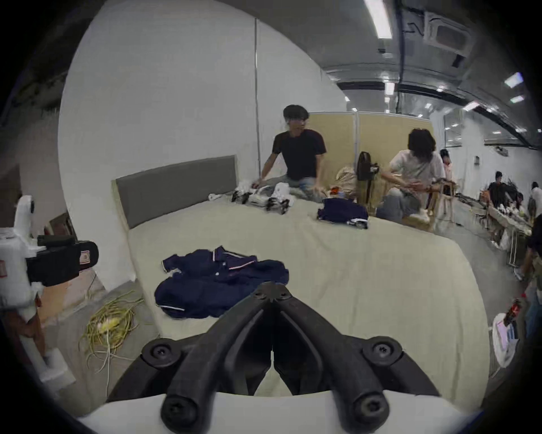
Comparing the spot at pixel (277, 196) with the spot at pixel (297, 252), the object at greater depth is the spot at pixel (277, 196).
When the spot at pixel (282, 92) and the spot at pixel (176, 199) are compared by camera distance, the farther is the spot at pixel (282, 92).
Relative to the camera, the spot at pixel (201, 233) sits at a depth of 82.4 cm.
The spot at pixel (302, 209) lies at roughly 110.1 cm from the camera.
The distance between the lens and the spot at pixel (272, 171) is 213.6 cm.
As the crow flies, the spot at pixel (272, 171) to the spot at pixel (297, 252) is 167.6 cm.
